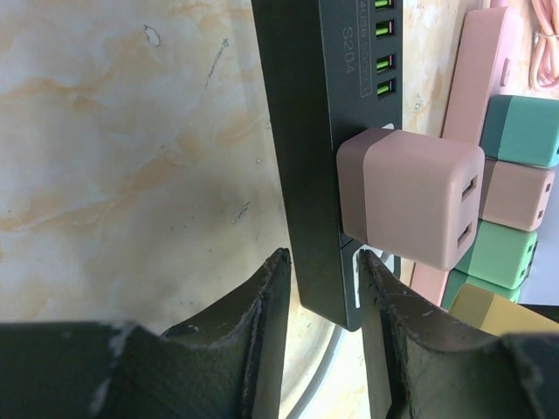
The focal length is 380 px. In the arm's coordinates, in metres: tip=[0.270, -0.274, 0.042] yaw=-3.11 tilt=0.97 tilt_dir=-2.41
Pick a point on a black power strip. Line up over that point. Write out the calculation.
Black power strip: at (323, 131)
Going straight down, the gripper lands at: (272, 238)
Gap right in the image ≈ 0.000 m
Gap up in the image ≈ 0.049 m
Image right, in the arm's axes = (cos(yaw), sin(yaw)) = (cos(-3.11), sin(-3.11)) = (-1.000, -0.032)
Image up, in the arm's axes = (-sin(yaw), cos(yaw)) = (0.032, -1.000)
Move = gap right · image right + gap up · image up = 0.000 · (-1.000, -0.032) + 0.049 · (0.032, -1.000) = (0.002, -0.049) m
Target = tip + move = (0.270, -0.274) + (0.002, -0.049) = (0.272, -0.323) m
Distance to move = √(0.002² + (-0.049)²) = 0.049 m
Lined up before the move (within 0.02 m)? 0.049 ≥ 0.02, so no
